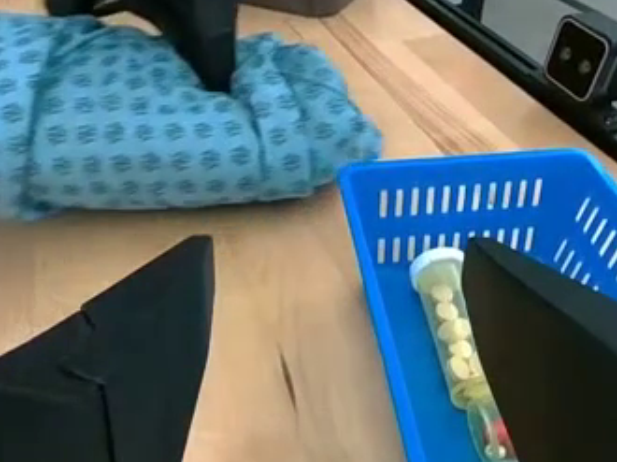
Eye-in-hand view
How far must I translate sideways so my jaws align with the small blue slatted plastic basket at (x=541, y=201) (cm)? Answer in a sentence.
The lateral offset of the small blue slatted plastic basket from the gripper fingertips is 11.7 cm to the right.
In the left-right direction, how far is the cloth at (x=62, y=116) from the fingers (cm)? Answer in a sentence.
I need to move sideways to line up with the cloth at (x=62, y=116), and the move is 11.4 cm to the left.
How far must the jaws travel forward to reach the level of the small blue slatted plastic basket (cm)? Answer in a sentence.
To be level with the small blue slatted plastic basket, the gripper must still advance 17.2 cm.
Going 8.4 cm along the direction the fingers point: short of the cloth at (x=62, y=116) still? Return a boolean.
true
